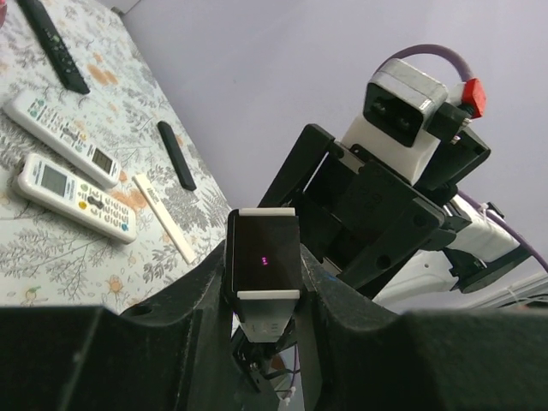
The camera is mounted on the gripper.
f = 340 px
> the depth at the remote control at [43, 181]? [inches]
around 11.9 in
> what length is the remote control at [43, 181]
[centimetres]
around 12.9 cm
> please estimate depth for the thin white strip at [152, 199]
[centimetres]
around 49.4 cm
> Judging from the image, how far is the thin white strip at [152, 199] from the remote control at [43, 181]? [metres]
around 0.194 m
